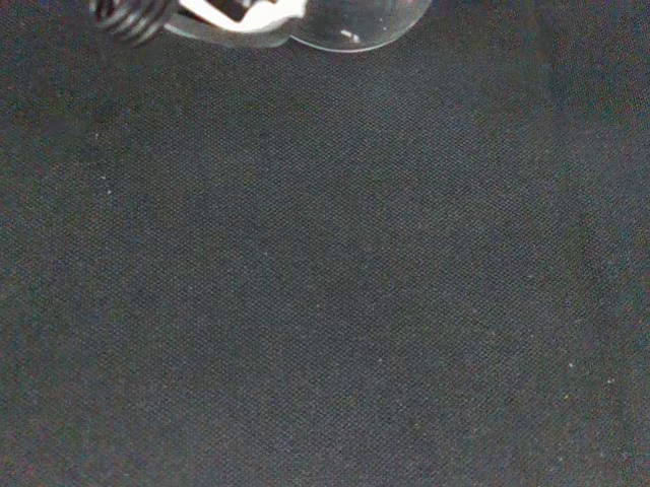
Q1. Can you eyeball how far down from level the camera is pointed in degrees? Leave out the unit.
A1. 72

